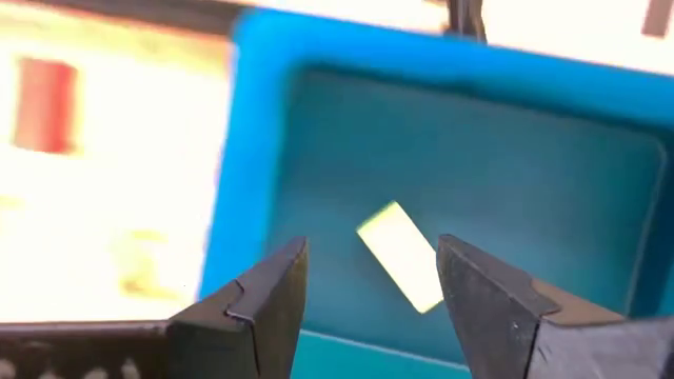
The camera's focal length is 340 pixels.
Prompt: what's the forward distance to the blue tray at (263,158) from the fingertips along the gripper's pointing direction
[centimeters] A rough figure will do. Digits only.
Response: 10

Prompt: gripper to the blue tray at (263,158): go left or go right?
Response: left

